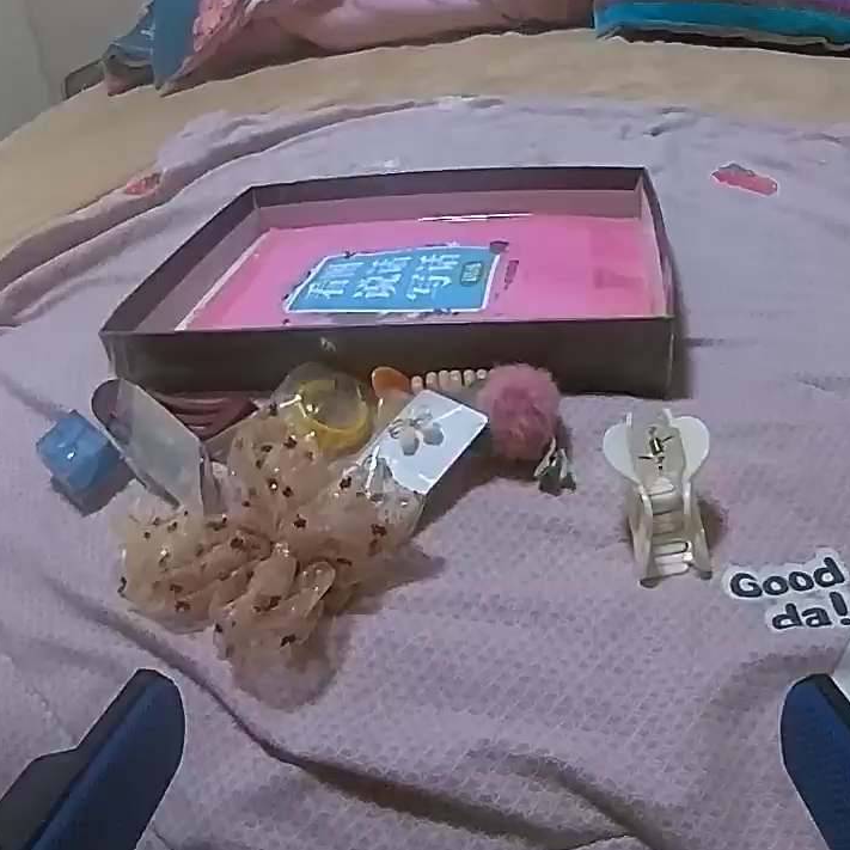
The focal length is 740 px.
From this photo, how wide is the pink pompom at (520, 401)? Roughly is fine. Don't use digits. Three centimetres.
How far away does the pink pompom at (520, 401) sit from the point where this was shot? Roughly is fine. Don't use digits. Thirty centimetres.
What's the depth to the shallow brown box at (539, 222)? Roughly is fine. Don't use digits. Fifty centimetres.
